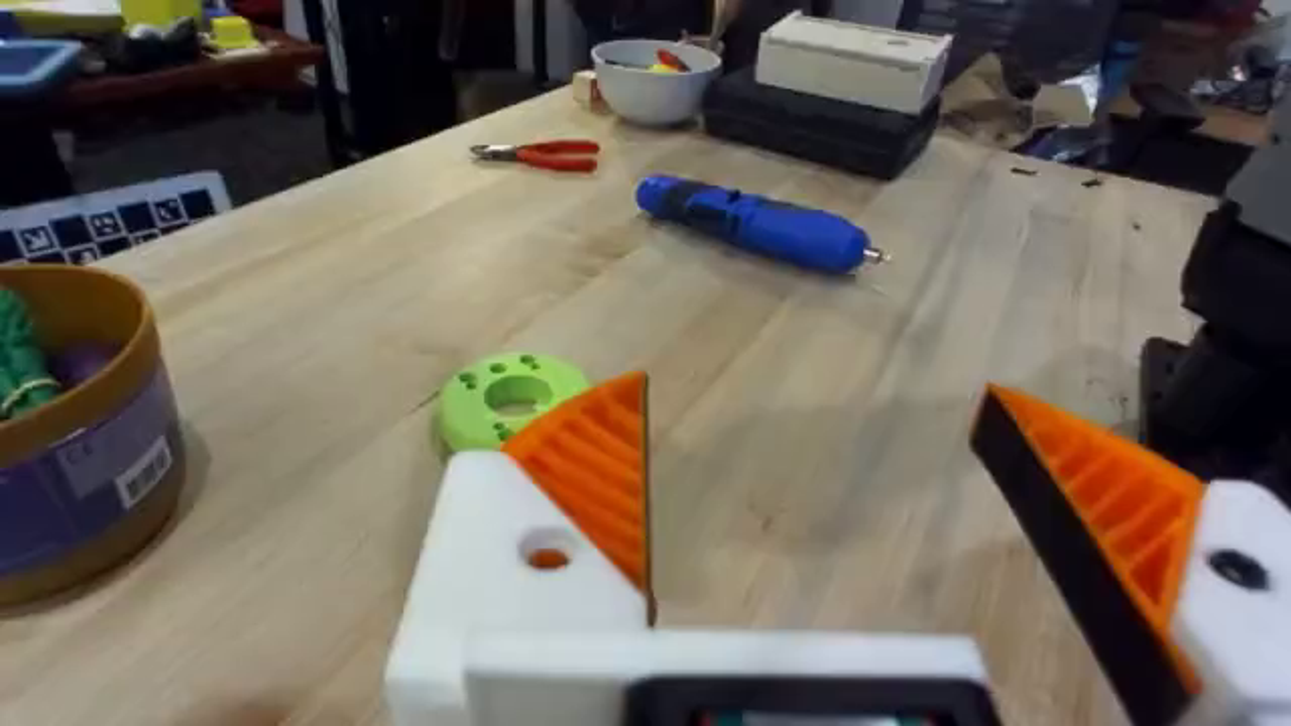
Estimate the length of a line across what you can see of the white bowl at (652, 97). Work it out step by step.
True span: about 12.7 cm
Edge pixels: (598, 82), (709, 82)
Span in the image = 709 - 598 = 111 px
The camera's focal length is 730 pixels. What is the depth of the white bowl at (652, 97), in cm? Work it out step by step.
Depth = focal length * true span / span in the image = 730 * 12.7 / 111 = 83.5 cm
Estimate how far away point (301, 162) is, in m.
3.046
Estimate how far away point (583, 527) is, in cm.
14.3
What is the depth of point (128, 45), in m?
1.252
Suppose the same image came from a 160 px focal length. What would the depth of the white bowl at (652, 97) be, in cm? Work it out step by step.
Depth = focal length * true span / span in the image = 160 * 12.7 / 111 = 18.3 cm
